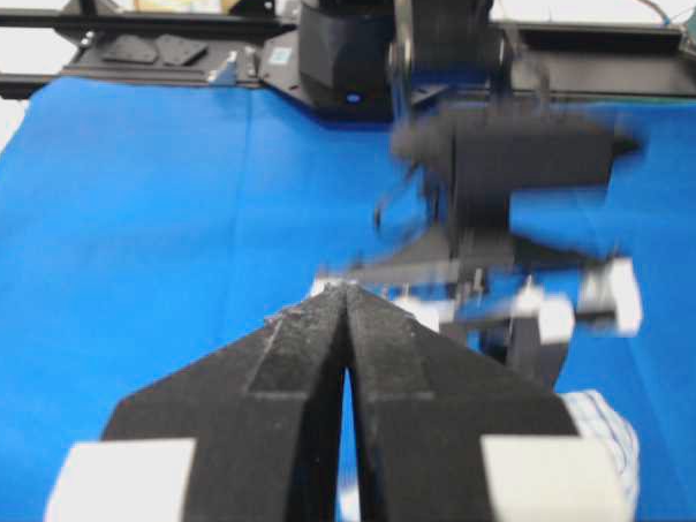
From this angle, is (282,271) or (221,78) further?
(221,78)

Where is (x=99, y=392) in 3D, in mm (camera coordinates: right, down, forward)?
(-153, 81, 462)

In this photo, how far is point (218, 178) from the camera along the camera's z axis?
2.124 ft

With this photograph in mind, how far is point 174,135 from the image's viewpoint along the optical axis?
2.294ft

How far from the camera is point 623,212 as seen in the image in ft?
2.056

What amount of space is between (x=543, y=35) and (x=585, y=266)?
65.0cm

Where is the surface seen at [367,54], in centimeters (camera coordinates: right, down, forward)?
(1.8, -19.7, 72.0)

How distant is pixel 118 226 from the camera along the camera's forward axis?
1.936 feet

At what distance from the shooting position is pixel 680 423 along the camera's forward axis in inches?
17.99

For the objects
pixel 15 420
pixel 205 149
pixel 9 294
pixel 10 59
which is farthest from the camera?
pixel 10 59

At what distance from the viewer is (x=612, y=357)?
1.635 feet

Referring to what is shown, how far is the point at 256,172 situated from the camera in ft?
2.151

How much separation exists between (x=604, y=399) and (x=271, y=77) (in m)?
0.465

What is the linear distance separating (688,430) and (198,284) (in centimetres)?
33.9

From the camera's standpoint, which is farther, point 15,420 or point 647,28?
point 647,28

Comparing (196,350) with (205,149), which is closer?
(196,350)

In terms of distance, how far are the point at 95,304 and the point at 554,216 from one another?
367 mm

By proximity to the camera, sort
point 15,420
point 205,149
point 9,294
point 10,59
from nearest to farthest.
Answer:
1. point 15,420
2. point 9,294
3. point 205,149
4. point 10,59

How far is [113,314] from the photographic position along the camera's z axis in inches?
20.25

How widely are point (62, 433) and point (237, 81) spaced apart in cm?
44.8

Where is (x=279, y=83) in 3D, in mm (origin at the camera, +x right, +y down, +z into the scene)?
(-68, -176, 747)

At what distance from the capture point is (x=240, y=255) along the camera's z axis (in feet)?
1.864

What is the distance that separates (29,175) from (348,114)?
0.291 metres
